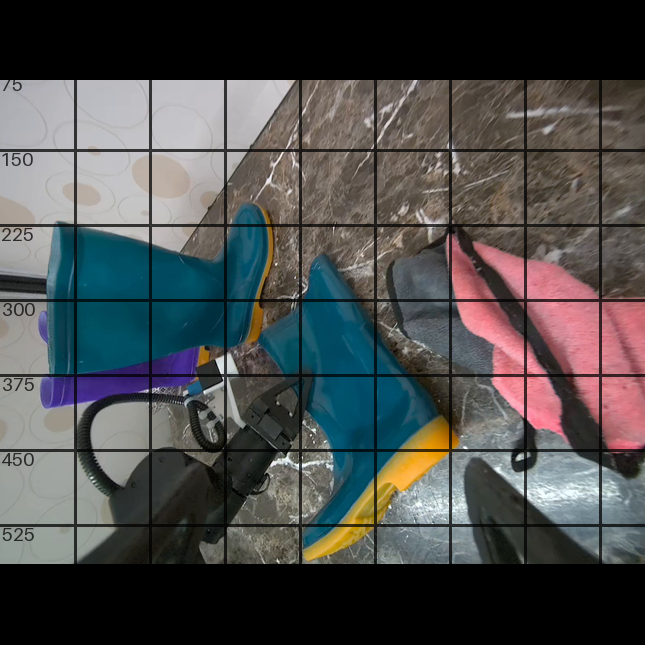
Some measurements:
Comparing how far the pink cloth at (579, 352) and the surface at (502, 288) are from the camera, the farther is the surface at (502, 288).
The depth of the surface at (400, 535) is 32.3 centimeters.
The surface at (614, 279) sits 20.5 centimeters from the camera.
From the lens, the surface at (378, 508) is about 28.5 centimeters away.
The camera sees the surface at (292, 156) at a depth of 46.6 centimeters.
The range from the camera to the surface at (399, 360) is 32.9 centimeters.
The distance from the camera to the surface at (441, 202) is 29.8 centimeters.
